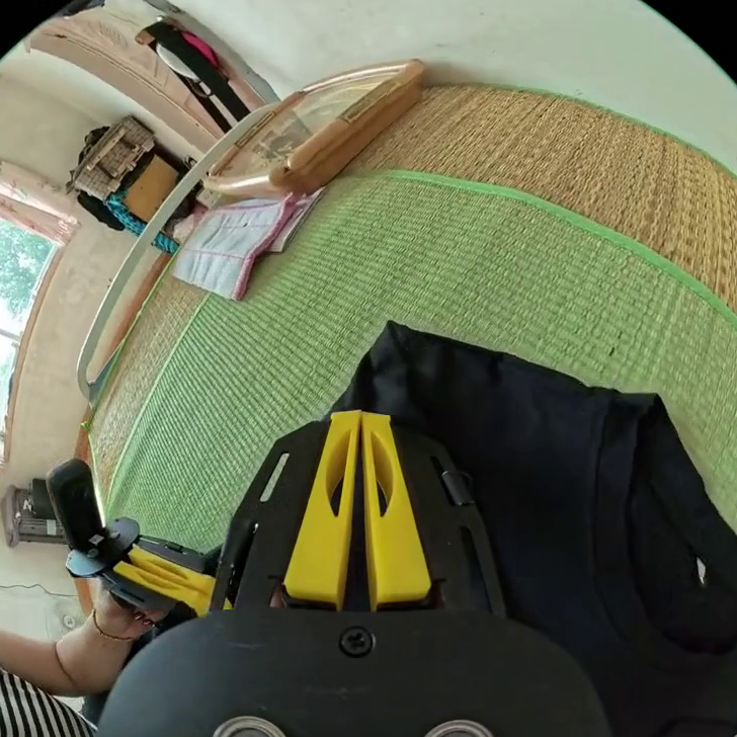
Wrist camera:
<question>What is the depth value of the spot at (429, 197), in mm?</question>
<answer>Around 300 mm</answer>
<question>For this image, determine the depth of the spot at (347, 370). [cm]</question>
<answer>Around 26.5 cm</answer>
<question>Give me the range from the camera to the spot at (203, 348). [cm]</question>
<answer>Around 40.4 cm</answer>
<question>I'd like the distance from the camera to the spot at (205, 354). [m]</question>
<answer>Around 0.396 m</answer>
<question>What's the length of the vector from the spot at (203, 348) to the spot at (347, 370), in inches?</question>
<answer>Around 10.9 in</answer>
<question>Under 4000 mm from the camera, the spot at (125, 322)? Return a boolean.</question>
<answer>True</answer>
